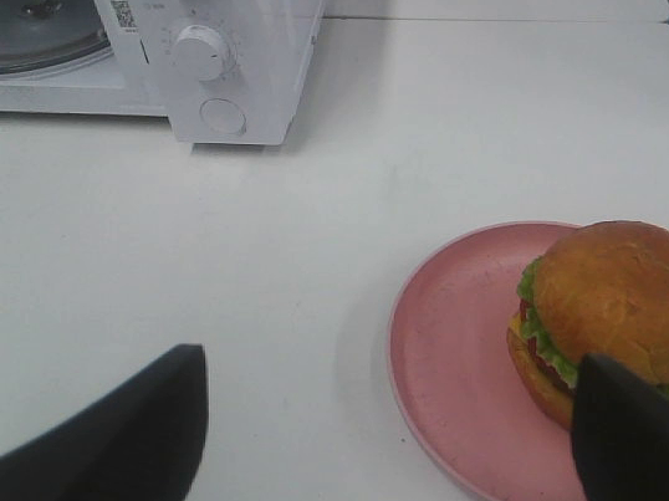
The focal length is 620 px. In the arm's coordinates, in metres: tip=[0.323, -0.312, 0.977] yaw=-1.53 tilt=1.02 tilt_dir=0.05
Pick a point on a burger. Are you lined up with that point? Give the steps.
Burger: pixel (628, 297)
Going straight down, the gripper lands: below the image
Offset right in the image ≈ 0.107 m
Offset up in the image ≈ 0.114 m
Image right, in the arm's axes = (cos(yaw), sin(yaw)) = (cos(-1.53), sin(-1.53)) = (0.041, -0.999)
Image up, in the arm's axes = (-sin(yaw), cos(yaw)) = (0.999, 0.041)
Move = offset right × image right + offset up × image up = 0.107 × (0.041, -0.999) + 0.114 × (0.999, 0.041) = (0.118, -0.102) m
New position = tip + move = (0.323, -0.312) + (0.118, -0.102) = (0.441, -0.414) m
Distance to move = √(0.118² + (-0.102)²) = 0.156 m
Lined up (within 0.02 m)? 0.156 ≥ 0.02, so no
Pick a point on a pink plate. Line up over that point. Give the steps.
Pink plate: pixel (460, 367)
Going straight down, the gripper lands: below the image
Offset right in the image ≈ 0.036 m
Offset up in the image ≈ 0.123 m
Image right, in the arm's axes = (cos(yaw), sin(yaw)) = (cos(-1.53), sin(-1.53)) = (0.041, -0.999)
Image up, in the arm's axes = (-sin(yaw), cos(yaw)) = (0.999, 0.041)
Move = offset right × image right + offset up × image up = 0.036 × (0.041, -0.999) + 0.123 × (0.999, 0.041) = (0.124, -0.031) m
New position = tip + move = (0.323, -0.312) + (0.124, -0.031) = (0.447, -0.343) m
Distance to move = √(0.124² + (-0.031)²) = 0.128 m
Lined up before moving (within 0.02 m)? 0.128 ≥ 0.02, so no
